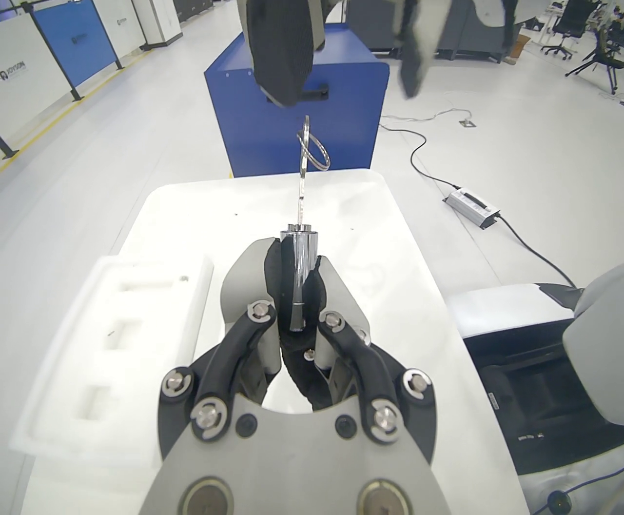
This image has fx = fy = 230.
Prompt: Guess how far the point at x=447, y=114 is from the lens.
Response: Roughly 85.0 in.

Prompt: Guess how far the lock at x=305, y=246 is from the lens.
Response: Roughly 4.6 in.

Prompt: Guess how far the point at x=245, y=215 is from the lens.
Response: Roughly 20.5 in.

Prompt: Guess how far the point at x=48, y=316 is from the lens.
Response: Roughly 41.2 in.

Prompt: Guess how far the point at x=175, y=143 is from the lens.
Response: Roughly 78.6 in.

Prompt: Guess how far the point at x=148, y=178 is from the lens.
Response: Roughly 66.7 in.

